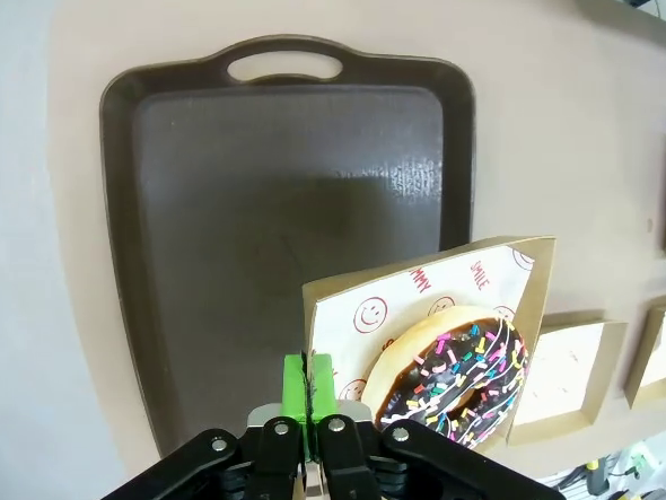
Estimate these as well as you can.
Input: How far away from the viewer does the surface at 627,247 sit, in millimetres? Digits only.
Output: 378
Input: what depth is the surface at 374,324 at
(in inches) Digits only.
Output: 6.4
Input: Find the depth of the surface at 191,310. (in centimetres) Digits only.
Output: 33.9
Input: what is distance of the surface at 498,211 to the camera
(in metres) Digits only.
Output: 0.350
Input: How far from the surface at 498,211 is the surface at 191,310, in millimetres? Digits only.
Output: 287
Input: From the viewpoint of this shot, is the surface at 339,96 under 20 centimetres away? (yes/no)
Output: no
